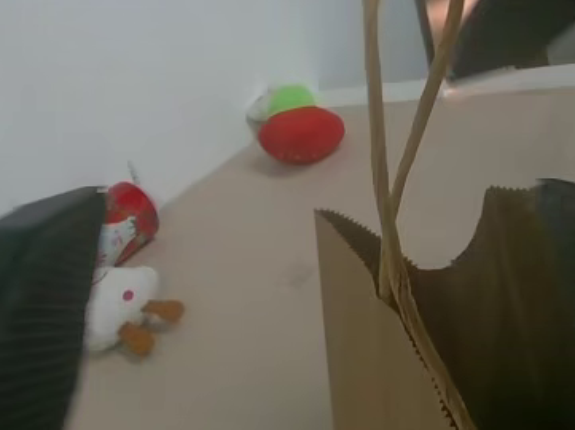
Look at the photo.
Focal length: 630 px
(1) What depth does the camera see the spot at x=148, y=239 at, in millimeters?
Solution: approximately 629 millimeters
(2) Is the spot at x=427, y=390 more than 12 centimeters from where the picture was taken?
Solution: yes
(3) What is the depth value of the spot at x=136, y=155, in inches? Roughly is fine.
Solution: approximately 27 inches
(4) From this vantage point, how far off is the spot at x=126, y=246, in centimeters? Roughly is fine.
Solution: approximately 60 centimeters
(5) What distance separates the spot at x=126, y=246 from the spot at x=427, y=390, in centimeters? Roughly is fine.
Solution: approximately 49 centimeters
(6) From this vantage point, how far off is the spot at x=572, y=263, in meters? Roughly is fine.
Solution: approximately 0.09 meters
